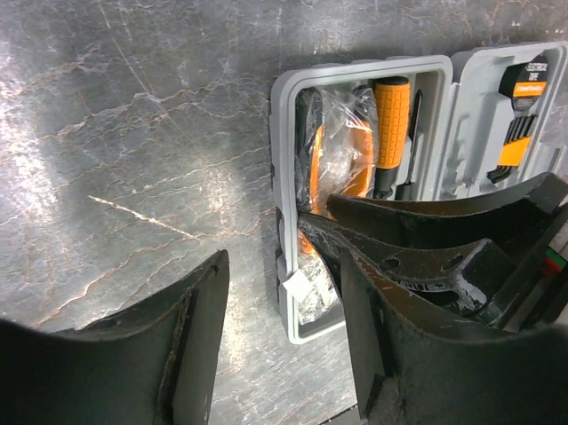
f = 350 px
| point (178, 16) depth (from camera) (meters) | 0.154 |
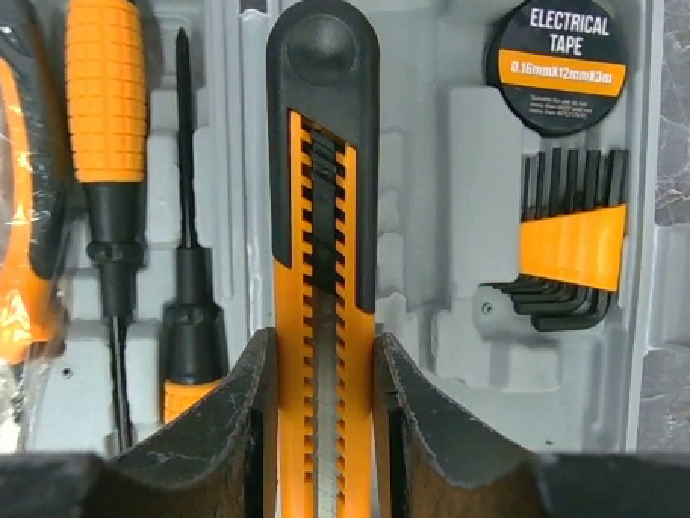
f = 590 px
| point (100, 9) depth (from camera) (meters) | 0.168 |
